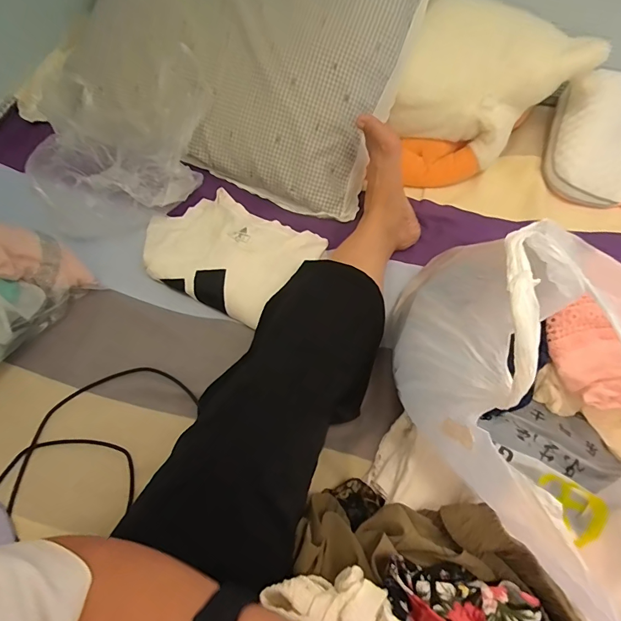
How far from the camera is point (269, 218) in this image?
658 millimetres

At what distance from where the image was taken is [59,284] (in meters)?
0.57

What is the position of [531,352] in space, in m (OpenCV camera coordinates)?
(0.119, 0.022, 0.219)

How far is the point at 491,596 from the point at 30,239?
671 mm

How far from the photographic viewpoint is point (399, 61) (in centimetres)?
64.9

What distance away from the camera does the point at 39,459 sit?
49.5cm

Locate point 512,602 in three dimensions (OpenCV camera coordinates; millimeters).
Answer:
(170, 245, 343)

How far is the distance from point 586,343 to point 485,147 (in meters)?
0.38

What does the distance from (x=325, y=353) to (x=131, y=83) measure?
605 mm

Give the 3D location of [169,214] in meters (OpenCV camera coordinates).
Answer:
(-0.237, -0.161, 0.665)

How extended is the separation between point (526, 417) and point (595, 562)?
0.17 metres

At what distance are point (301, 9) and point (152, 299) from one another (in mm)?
509

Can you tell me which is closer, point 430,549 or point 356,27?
point 430,549

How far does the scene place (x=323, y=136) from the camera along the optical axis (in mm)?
663

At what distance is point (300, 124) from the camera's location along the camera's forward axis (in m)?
0.66

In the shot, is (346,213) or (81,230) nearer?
(81,230)

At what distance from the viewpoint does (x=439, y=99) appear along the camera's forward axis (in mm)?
688

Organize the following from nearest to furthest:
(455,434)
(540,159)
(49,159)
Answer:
(455,434), (49,159), (540,159)

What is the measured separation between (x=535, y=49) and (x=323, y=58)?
0.35 metres

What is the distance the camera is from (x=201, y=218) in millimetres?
666

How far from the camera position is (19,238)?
1.761 ft

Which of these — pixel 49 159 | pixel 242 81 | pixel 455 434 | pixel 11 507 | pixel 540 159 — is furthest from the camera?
pixel 540 159
